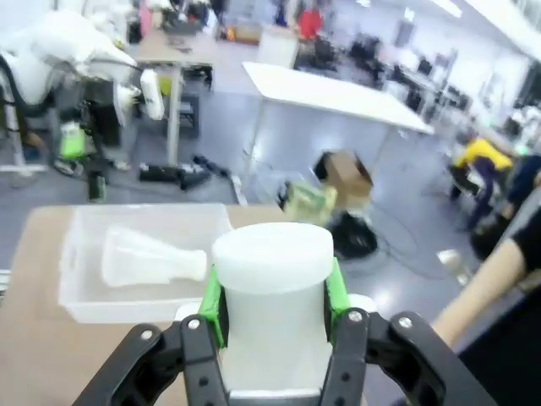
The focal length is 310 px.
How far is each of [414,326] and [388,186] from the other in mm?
2912

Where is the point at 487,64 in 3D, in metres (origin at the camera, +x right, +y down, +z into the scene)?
(4.099, -2.755, 4.298)

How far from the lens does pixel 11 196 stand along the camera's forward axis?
1.564 metres

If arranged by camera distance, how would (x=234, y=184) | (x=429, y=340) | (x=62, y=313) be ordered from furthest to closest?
1. (x=234, y=184)
2. (x=62, y=313)
3. (x=429, y=340)

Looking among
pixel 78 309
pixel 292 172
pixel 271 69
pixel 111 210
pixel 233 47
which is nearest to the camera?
pixel 78 309

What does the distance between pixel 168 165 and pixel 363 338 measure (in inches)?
88.10

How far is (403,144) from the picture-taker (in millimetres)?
3820

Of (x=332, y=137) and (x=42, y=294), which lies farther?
(x=332, y=137)

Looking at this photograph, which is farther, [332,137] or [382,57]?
[382,57]

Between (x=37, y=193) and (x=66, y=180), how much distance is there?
235 millimetres

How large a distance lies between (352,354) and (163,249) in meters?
0.441

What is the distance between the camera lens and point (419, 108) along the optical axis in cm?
485.6

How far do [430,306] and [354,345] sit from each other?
6.480 ft

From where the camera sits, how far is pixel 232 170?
7.748ft

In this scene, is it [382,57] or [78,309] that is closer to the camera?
[78,309]

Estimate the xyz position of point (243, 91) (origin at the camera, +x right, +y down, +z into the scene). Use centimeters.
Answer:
(-35.9, -152.6, 375.1)

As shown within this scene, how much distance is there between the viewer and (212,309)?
0.373ft

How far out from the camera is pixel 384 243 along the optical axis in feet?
6.935

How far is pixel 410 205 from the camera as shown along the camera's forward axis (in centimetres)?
262.6

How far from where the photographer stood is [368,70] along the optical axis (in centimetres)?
543.7

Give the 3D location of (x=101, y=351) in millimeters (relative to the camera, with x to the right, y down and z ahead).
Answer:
(-254, 211, 376)

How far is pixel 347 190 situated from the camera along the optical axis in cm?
190.8

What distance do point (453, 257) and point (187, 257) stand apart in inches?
91.90
